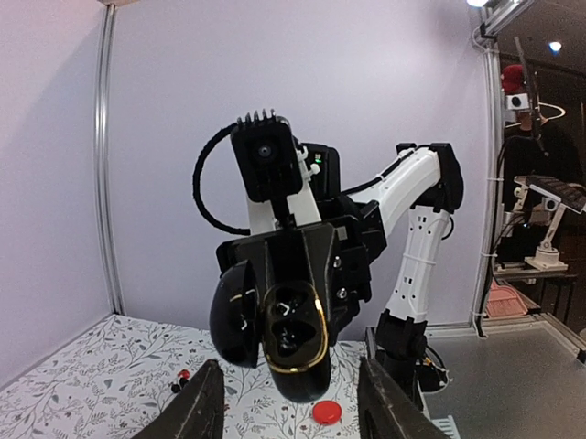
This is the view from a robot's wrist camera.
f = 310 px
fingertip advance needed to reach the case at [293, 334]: 0.6 inches
